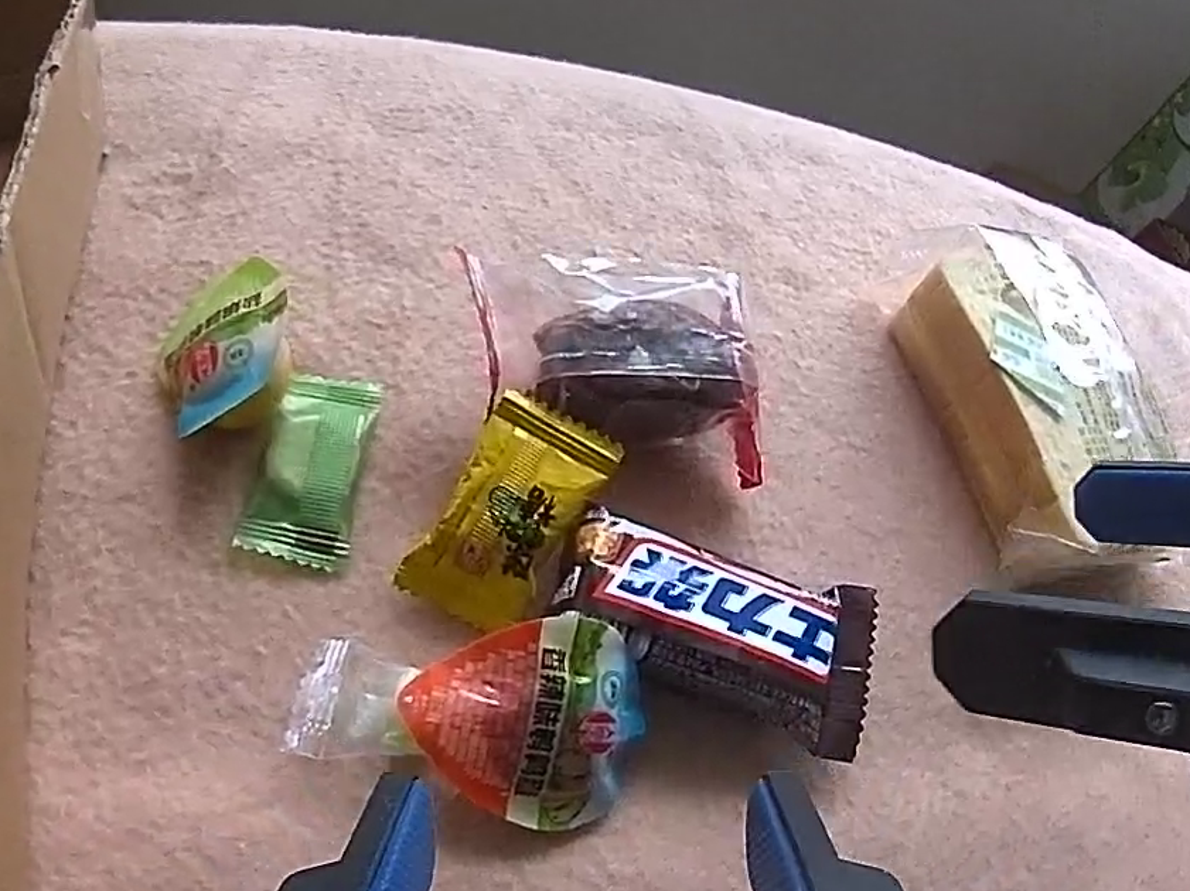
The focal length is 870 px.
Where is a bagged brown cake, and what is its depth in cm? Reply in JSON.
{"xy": [641, 359], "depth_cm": 18.2}
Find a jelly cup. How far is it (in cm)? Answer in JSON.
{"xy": [224, 350], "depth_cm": 16.5}
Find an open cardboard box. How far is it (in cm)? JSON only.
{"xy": [12, 338], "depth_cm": 12.7}
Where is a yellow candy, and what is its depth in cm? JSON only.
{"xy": [510, 508], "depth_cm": 17.4}
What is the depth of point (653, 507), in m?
0.206
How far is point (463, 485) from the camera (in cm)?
17.4
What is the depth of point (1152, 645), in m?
0.100
